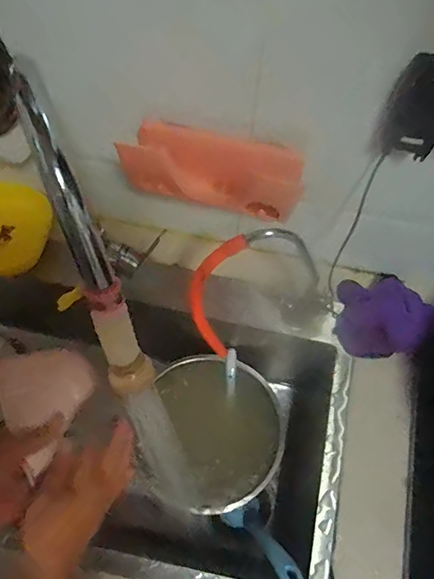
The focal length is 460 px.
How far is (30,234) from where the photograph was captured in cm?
68.2

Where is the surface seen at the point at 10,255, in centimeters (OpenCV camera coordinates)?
(-29.5, -4.8, 66.7)

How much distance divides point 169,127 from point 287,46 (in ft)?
0.485

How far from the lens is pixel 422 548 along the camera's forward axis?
505 millimetres

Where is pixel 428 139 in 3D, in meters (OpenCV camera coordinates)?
(0.194, -0.136, 0.430)

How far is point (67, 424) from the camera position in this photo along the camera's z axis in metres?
0.456

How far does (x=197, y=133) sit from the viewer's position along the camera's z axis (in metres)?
0.511

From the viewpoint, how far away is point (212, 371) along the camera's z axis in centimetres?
71.5

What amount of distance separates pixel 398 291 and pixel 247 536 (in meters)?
0.425

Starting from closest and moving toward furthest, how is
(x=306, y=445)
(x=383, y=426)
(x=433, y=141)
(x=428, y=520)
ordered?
(x=433, y=141), (x=428, y=520), (x=383, y=426), (x=306, y=445)

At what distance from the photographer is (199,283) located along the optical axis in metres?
0.515

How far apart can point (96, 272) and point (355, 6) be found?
0.317 meters

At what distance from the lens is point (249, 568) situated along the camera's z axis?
2.105 feet

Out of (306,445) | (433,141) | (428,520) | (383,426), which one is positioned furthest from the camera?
(306,445)

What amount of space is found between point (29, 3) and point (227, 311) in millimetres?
412

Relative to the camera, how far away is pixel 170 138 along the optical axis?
0.521 m

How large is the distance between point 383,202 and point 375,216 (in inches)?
0.88

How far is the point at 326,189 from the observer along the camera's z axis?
21.96 inches

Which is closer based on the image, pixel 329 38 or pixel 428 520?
pixel 329 38

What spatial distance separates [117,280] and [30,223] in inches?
15.72

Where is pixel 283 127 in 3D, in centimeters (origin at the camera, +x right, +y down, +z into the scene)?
(7.1, -17.2, 50.7)

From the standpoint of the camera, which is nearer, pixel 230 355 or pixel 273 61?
pixel 273 61

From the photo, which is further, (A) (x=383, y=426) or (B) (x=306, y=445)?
(B) (x=306, y=445)
